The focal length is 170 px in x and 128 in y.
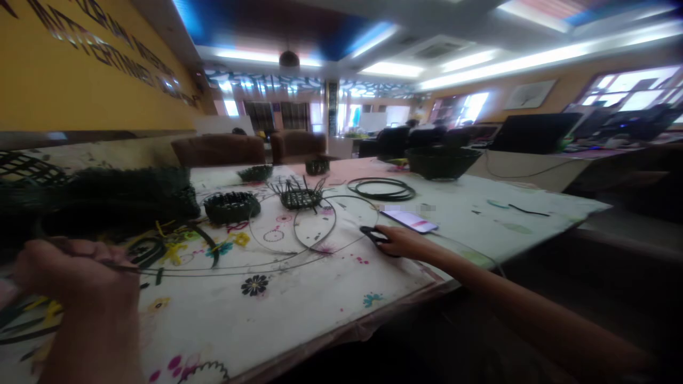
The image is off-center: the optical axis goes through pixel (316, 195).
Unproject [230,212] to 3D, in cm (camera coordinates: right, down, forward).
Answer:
(-27.9, 7.3, 54.0)

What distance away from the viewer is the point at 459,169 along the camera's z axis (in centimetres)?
82.6

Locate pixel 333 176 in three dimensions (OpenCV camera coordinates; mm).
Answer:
(102, -146, 971)

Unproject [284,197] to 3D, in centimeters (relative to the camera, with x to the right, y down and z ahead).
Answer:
(-12.4, 1.1, 67.0)

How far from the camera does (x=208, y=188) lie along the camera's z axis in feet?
2.92

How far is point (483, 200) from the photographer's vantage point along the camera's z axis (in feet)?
2.17

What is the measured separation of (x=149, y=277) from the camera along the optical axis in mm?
351

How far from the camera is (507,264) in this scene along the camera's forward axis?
14.80 inches

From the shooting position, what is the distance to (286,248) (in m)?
0.42

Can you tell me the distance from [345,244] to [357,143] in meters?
3.71

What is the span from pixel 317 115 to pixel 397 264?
6.10 metres

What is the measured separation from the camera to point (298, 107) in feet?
16.80

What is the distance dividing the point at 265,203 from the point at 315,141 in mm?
1583

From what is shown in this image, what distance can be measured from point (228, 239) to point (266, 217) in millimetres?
146

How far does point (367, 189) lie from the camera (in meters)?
0.78

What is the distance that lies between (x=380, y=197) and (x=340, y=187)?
19.5 centimetres

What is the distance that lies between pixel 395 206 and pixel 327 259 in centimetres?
39.0

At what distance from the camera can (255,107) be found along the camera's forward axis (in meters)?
4.77
